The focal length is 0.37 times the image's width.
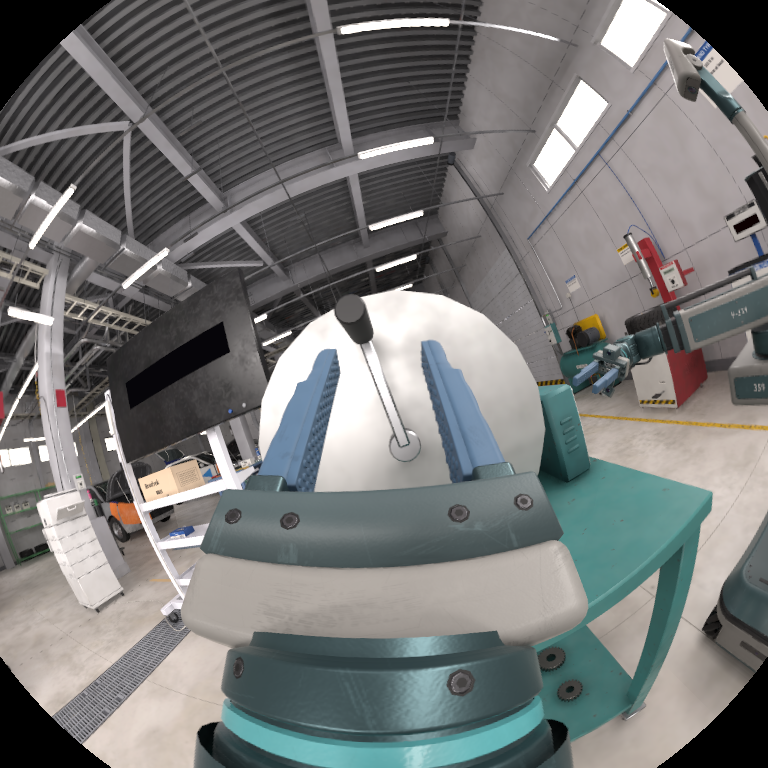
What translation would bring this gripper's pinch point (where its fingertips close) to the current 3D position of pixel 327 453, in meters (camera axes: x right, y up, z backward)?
(-0.060, -0.093, -0.137)

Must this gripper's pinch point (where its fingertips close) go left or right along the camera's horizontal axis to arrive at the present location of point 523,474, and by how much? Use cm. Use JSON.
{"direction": "right", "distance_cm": 3.6}

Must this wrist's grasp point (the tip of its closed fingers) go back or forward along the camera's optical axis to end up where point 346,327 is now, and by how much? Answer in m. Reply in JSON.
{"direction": "forward", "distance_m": 0.043}

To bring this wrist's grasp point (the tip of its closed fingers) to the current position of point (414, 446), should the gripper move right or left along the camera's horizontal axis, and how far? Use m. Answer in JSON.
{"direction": "right", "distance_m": 0.032}

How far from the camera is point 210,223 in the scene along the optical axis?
3791mm

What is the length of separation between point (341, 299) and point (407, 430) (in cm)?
14.3

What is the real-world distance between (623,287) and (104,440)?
15.448 meters

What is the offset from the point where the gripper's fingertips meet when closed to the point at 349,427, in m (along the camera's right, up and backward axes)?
(-0.035, -0.063, -0.138)

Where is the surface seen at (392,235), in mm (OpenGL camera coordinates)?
(237, 4141, -7176)

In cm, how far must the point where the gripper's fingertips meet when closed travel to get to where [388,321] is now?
15.2

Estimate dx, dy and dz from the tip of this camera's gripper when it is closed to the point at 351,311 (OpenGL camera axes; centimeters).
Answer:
(-2.1, 3.6, -3.2)

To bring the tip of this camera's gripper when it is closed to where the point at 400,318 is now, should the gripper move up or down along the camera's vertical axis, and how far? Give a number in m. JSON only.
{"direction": "up", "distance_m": 0.057}

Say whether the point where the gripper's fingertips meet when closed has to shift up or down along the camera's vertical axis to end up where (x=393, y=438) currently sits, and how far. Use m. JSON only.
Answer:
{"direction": "down", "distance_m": 0.069}

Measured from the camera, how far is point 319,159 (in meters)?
3.776

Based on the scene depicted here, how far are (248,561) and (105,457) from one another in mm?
13445

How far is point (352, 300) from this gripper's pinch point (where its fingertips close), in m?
0.059

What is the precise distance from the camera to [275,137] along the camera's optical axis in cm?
303.7

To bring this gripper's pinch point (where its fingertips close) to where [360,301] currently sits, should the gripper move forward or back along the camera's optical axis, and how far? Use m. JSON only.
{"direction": "forward", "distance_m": 0.032}

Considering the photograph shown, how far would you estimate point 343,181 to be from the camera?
4790mm

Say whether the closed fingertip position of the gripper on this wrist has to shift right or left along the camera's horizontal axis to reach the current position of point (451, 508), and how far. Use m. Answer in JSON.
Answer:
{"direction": "right", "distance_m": 0.017}
